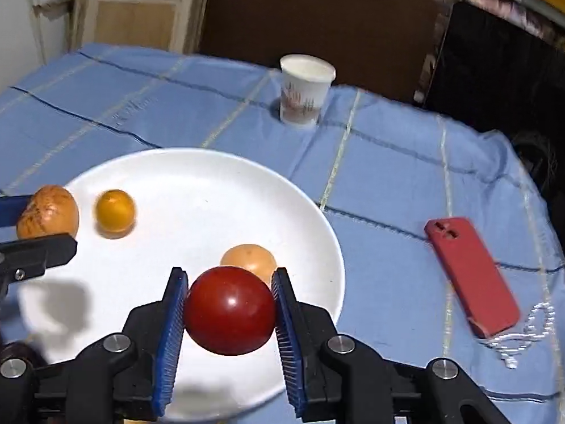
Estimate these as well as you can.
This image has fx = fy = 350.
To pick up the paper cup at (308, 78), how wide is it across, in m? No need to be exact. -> 0.06
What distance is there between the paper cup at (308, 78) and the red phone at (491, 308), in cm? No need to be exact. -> 34
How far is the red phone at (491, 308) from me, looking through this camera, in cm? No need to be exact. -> 26
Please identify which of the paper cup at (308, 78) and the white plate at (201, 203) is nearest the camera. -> white plate
